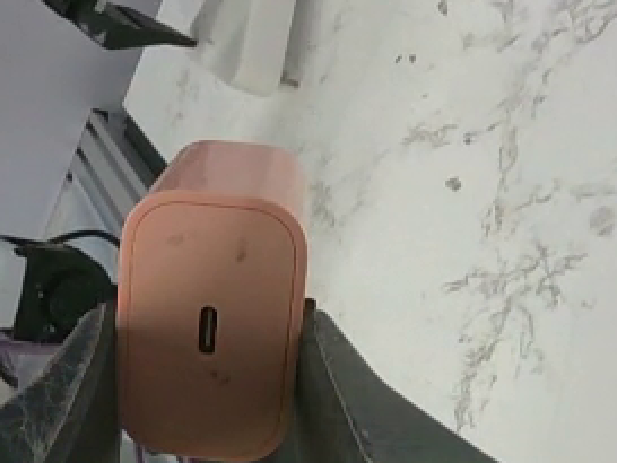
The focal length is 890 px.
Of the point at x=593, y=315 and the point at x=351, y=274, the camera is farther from the point at x=351, y=274.
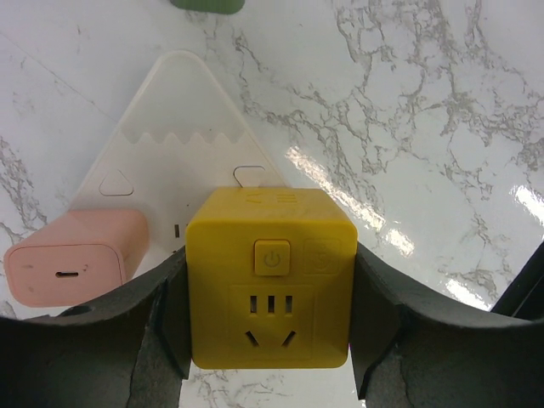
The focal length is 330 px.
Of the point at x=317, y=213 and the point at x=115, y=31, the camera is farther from the point at x=115, y=31.
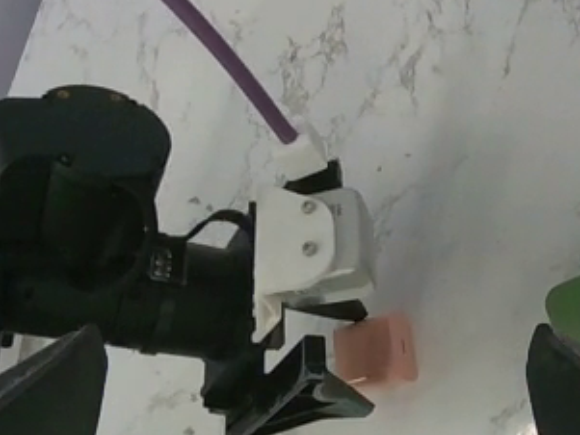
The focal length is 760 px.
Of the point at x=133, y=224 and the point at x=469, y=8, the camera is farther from the point at x=469, y=8.
